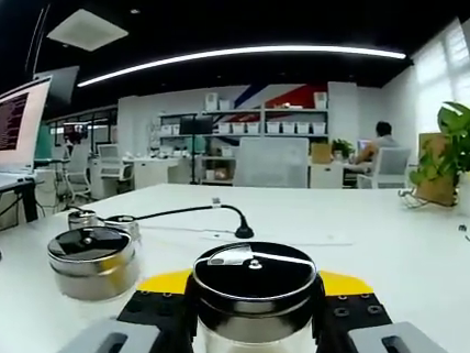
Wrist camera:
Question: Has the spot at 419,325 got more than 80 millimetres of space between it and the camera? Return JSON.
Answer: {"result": true}

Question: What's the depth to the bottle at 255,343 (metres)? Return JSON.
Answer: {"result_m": 0.080}

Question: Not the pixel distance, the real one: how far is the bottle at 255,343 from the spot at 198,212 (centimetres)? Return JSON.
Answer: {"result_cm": 57.3}

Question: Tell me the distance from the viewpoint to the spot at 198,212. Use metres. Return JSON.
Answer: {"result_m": 0.641}

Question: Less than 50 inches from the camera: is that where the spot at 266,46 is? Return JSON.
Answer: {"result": false}

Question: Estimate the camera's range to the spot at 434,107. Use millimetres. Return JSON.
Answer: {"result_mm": 2361}

